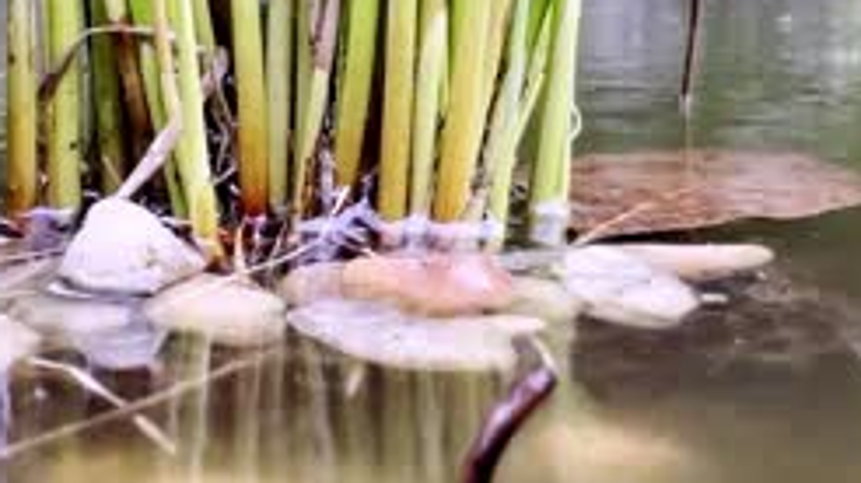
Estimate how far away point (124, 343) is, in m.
0.671
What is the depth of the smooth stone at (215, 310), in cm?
71.9
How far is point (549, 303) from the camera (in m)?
0.750
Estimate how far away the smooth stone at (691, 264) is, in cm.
83.4
